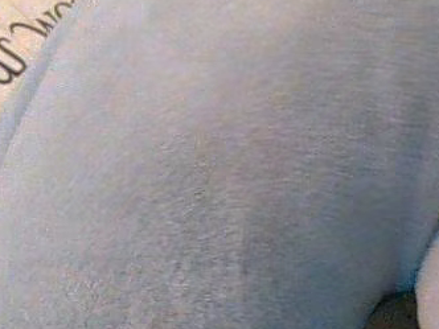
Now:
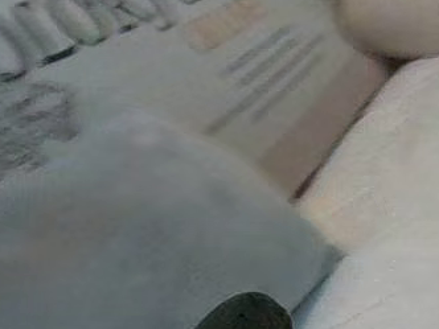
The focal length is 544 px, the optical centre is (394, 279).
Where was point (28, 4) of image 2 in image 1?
out of view
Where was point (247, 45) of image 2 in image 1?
hidden
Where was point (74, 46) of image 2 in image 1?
out of view
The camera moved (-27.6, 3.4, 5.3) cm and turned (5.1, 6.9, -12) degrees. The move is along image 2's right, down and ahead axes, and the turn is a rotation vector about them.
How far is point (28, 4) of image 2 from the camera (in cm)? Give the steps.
Match in image 1: out of view, so can't triangulate
Depth by eye ≈ 49.8 cm
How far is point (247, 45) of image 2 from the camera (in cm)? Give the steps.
Match in image 1: hidden, so can't triangulate
Depth by eye ≈ 72.2 cm
